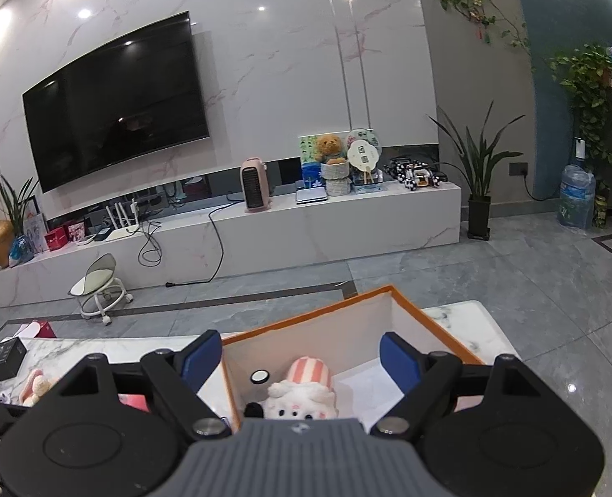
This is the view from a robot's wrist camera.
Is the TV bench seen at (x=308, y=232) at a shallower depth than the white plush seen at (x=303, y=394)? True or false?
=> false
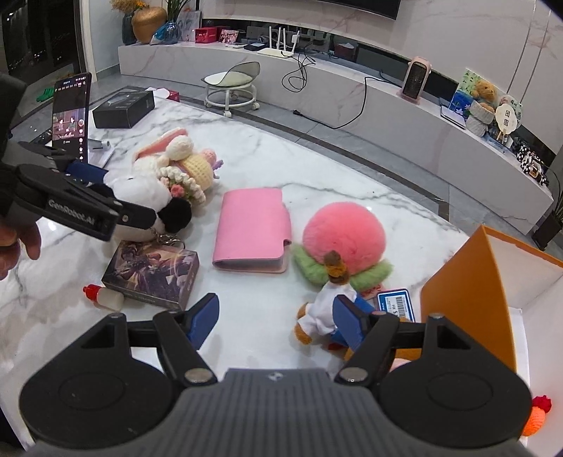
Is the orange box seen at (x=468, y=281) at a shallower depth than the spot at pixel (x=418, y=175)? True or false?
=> true
